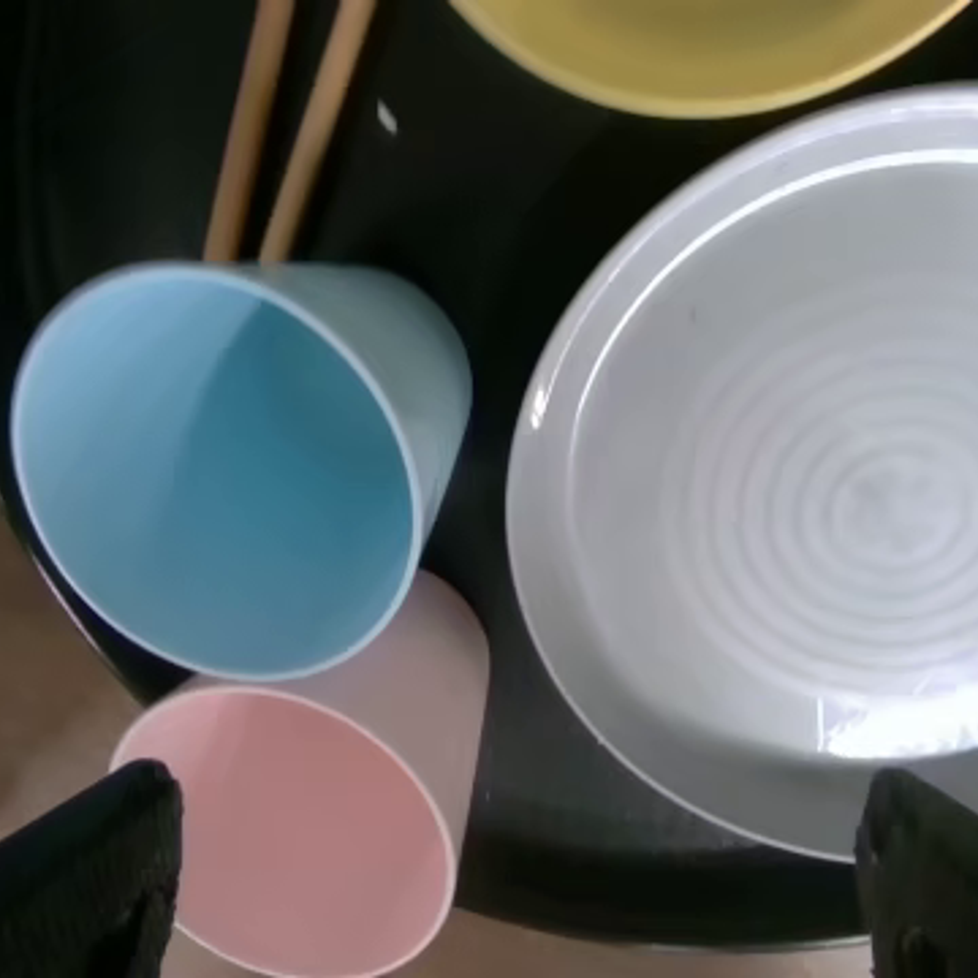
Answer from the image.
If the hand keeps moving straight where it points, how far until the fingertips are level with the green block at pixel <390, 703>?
I can't spot any green block.

Give the pixel coordinates of the pink cup.
<292, 832>

tcp to the plate at pixel <930, 465> along the approach axis, how far
~122 mm

